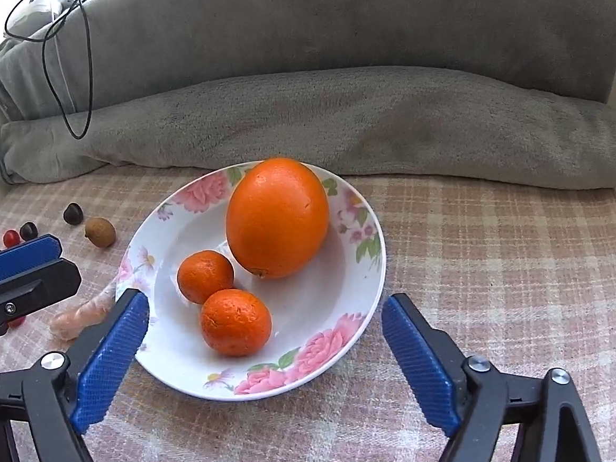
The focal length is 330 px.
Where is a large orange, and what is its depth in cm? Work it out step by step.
Location: (277, 217)
Edge pixels: (242, 266), (311, 171)
Apparent size = √((311 - 242)² + (266 - 171)²) = 117 px
Real size ≈ 7.0 cm
Depth = focal length · real size / apparent size = 330 · 7.0 / 117 = 19.7 cm
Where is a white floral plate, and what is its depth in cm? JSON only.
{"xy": [320, 308], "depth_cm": 18.4}
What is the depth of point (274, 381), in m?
0.146
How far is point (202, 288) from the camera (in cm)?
19.4
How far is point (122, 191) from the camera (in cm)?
34.1
